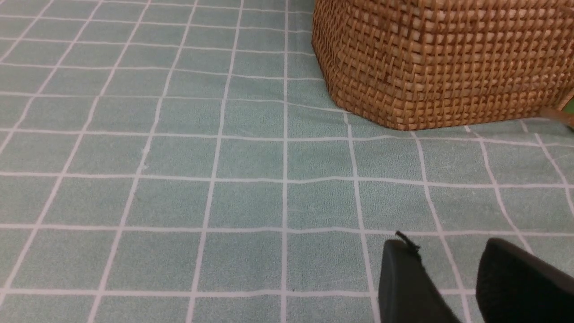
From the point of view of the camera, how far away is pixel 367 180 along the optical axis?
0.905 feet

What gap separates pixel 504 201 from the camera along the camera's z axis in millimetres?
269

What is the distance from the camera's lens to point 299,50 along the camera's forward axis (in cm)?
38.7

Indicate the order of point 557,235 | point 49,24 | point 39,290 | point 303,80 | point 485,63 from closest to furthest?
point 39,290 → point 557,235 → point 485,63 → point 303,80 → point 49,24

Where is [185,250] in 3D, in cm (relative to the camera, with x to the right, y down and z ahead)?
(-5.9, 4.8, 23.2)

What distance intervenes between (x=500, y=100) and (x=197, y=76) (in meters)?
0.244

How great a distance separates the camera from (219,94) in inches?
13.12

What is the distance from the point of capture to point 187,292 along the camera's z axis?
21.5 cm

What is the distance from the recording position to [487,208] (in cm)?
26.4

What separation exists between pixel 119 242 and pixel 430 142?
0.225 meters

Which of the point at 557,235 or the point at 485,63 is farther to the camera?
the point at 485,63

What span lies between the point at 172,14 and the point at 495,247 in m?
0.402

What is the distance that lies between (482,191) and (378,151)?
0.074m

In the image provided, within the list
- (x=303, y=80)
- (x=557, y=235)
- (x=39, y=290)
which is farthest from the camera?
(x=303, y=80)

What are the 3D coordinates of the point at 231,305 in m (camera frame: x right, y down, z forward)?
(-0.030, 0.072, 0.211)

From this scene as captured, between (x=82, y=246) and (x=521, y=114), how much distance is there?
0.328 meters

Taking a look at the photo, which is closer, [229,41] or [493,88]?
[493,88]

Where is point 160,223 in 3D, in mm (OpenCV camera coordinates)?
(-77, 34, 244)

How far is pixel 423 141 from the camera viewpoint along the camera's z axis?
306 mm

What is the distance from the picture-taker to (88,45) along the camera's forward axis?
0.373 meters

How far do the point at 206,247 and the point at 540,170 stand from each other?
23.8 centimetres

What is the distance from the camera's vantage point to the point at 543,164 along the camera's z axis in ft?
0.970

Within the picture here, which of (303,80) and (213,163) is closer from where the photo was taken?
(213,163)
